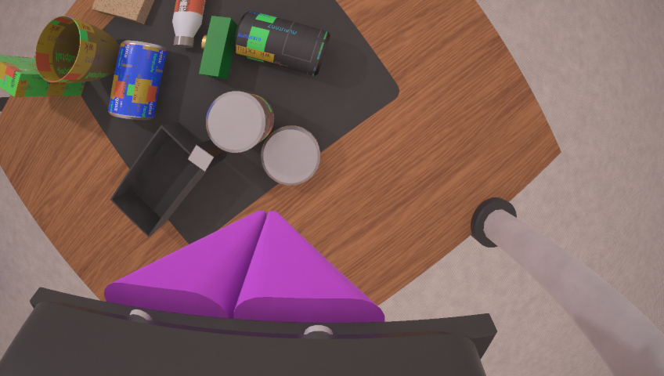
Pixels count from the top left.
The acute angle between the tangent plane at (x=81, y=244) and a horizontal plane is 0°.
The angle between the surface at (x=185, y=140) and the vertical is 0°.
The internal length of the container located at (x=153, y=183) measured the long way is 14.2 centimeters.
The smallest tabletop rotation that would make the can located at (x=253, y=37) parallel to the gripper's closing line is 16°.
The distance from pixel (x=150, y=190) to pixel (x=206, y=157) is 18.3 centimeters.
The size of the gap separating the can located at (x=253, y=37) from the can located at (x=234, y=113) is 4.8 centimeters.
